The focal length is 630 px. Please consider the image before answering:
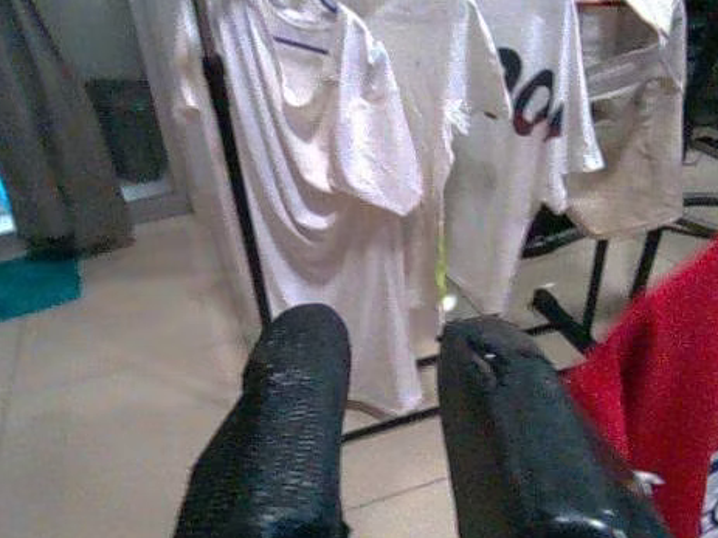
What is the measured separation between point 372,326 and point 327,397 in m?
0.965

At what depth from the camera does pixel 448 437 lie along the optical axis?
9.0cm

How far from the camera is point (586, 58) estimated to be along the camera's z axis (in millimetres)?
1027

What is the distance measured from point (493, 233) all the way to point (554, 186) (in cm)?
13.0

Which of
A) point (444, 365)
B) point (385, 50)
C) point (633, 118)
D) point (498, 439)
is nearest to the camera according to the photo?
point (498, 439)

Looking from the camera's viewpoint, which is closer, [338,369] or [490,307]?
[338,369]

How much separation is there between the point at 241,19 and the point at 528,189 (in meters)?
0.498

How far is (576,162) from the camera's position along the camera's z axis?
37.84 inches

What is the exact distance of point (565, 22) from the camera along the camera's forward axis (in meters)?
0.885

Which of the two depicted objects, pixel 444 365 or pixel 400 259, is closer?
pixel 444 365

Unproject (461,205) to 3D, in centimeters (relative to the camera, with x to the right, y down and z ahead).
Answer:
(17.0, -10.6, 106.1)

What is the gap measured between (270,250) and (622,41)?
63.9 cm

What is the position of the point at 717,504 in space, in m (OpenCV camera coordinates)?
(0.168, 0.111, 0.296)

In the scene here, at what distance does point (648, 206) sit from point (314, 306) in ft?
3.725

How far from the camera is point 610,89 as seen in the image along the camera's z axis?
963 mm

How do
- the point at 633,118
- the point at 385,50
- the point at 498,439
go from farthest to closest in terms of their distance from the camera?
1. the point at 633,118
2. the point at 385,50
3. the point at 498,439

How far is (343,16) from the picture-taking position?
0.812 m

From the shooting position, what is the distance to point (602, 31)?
3.278 feet

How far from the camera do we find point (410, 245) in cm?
97.8

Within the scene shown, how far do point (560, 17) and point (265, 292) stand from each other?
597 millimetres

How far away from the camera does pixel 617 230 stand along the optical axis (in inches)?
44.76

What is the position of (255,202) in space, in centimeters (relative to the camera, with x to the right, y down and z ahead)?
(-16.0, -10.1, 96.1)
